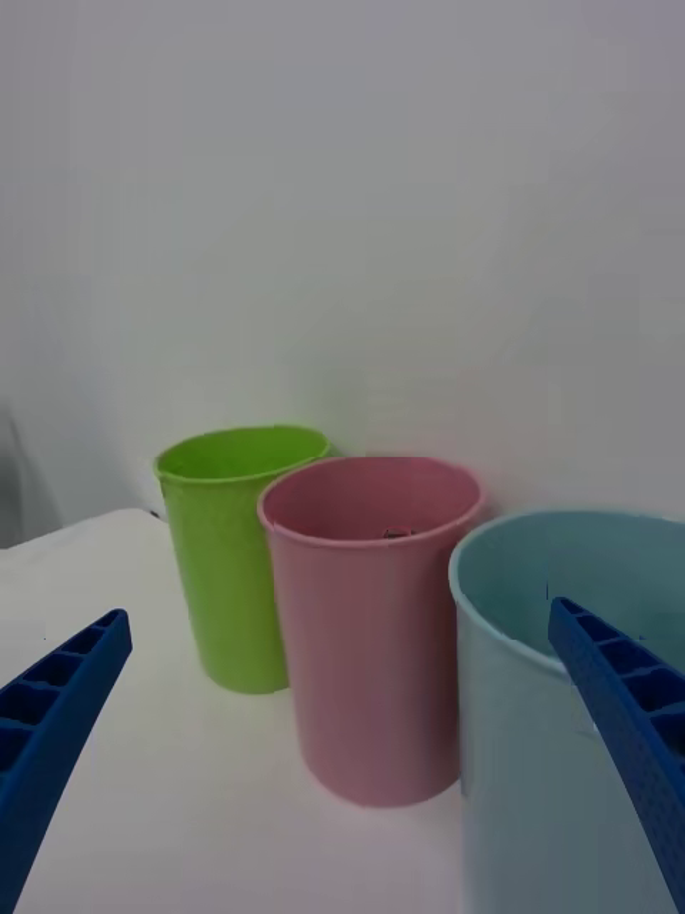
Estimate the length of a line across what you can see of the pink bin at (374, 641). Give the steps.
Physical span ≈ 26.7 cm
Edge pixels: (373, 457), (373, 806)
Span in the image = 806 − 457 = 349 px
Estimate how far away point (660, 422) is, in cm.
35.1
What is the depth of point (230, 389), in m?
0.683
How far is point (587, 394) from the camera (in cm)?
37.9
